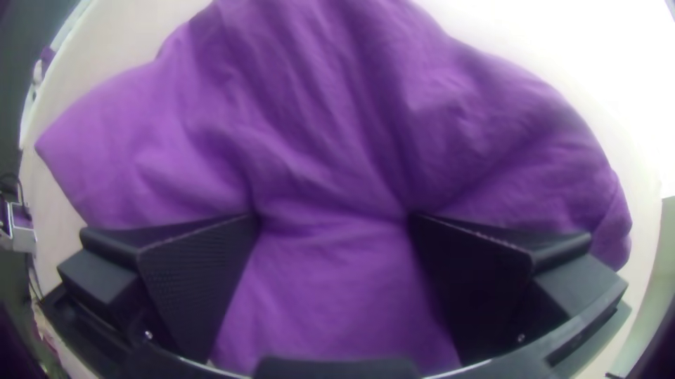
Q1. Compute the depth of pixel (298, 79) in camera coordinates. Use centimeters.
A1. ~8.7cm

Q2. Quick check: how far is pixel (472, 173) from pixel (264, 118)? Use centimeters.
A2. ~8.3cm

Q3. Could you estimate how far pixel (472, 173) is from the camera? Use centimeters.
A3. ~8.4cm

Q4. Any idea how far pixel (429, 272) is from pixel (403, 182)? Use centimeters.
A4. ~3.8cm

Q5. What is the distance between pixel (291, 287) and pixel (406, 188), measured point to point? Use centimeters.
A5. ~5.9cm

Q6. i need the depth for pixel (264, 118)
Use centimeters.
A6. ~8.9cm

